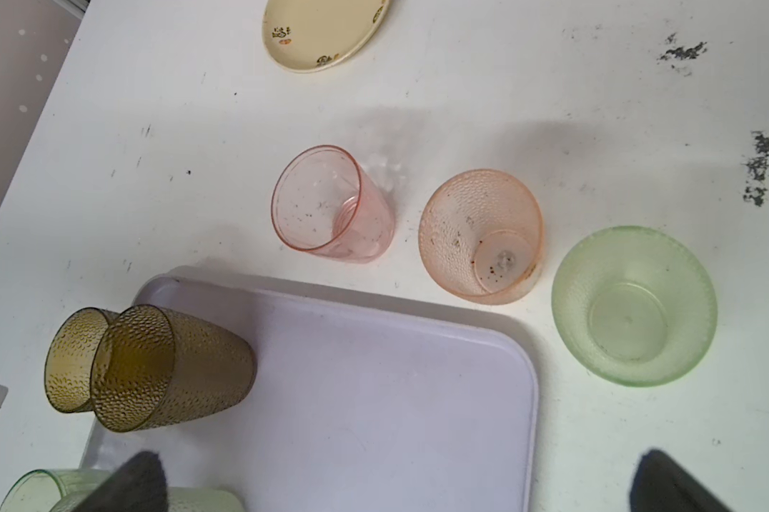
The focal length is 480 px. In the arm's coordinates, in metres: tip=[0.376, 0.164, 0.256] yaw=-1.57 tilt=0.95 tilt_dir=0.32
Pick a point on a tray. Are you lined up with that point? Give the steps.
Tray: at (371, 452)
Going straight down, the gripper lands at: (558, 449)
Offset right in the picture ≈ -0.127 m
Offset up in the picture ≈ -0.004 m
Picture right, in the arm's axes = (cos(yaw), sin(yaw)) = (cos(-1.57), sin(-1.57)) = (0.001, -1.000)
Picture up, in the arm's axes = (-sin(yaw), cos(yaw)) = (1.000, 0.001)
Move = offset right × picture right + offset up × picture up = -0.127 × (0.001, -1.000) + (-0.004) × (1.000, 0.001) = (-0.004, 0.127) m
Target = tip + move = (0.376, 0.164) + (-0.004, 0.127) = (0.372, 0.291) m
Distance to move = √((-0.004)² + 0.127²) = 0.127 m
Lined up (within 0.02 m)? 0.127 ≥ 0.02, so no
